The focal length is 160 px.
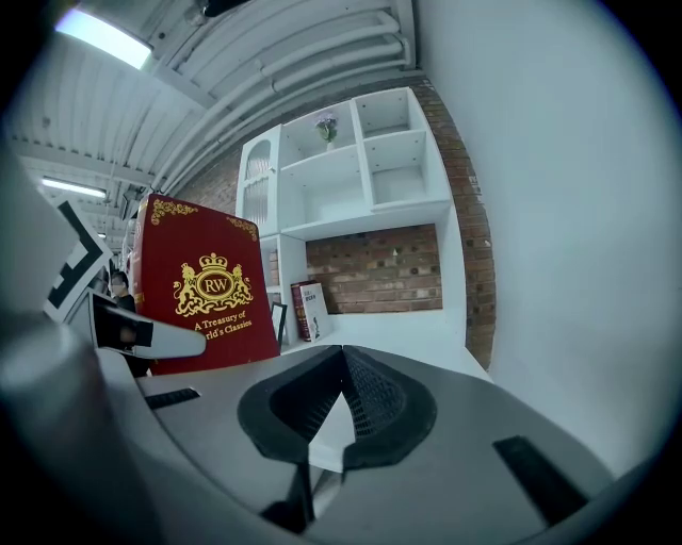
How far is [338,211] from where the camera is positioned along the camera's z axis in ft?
2.776

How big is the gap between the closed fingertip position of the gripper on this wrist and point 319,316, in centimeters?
70.7

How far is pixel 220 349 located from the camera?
0.499 feet

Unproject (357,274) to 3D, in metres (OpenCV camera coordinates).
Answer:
(0.084, 0.027, 0.904)

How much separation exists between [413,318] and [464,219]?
592 mm

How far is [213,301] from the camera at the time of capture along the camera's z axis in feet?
0.529

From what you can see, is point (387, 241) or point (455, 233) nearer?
point (455, 233)

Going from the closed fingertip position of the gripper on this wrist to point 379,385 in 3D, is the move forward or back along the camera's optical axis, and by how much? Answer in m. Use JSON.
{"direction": "back", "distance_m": 0.040}

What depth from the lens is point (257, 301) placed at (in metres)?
0.222

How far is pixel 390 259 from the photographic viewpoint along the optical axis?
33.40 inches

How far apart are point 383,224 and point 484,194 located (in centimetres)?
62.7

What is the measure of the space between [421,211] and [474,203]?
0.469 metres

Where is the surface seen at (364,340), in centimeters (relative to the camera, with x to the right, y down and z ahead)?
(9.7, 30.9, 66.5)

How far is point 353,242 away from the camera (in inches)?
35.83

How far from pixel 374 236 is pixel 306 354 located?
84.1cm

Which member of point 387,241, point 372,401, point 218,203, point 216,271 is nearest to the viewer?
point 372,401

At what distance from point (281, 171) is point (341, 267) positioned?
605 mm

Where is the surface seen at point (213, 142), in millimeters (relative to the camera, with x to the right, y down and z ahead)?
(-1384, -1369, 1175)

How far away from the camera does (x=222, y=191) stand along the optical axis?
51.40 inches

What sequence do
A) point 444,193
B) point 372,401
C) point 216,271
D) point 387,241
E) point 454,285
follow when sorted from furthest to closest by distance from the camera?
point 387,241 > point 454,285 > point 444,193 > point 216,271 > point 372,401

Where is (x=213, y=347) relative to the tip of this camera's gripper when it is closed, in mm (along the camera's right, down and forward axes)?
(-142, 38, 40)

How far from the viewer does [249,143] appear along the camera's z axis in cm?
76.2

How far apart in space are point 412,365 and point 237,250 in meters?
0.234

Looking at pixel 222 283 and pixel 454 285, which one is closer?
pixel 222 283

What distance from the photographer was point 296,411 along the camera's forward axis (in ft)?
0.203

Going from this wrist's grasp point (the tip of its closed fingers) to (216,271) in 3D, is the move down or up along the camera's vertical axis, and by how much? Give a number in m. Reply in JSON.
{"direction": "up", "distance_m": 0.050}

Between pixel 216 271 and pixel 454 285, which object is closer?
pixel 216 271
